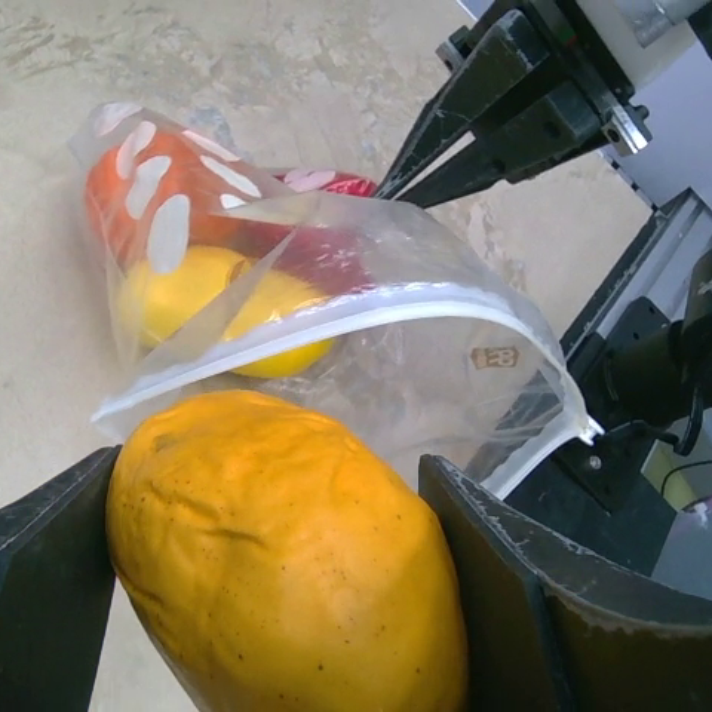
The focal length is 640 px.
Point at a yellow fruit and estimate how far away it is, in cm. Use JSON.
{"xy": [279, 548], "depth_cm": 9.4}
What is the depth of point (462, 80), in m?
0.256
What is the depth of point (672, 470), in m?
0.467
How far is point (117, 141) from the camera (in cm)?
29.8
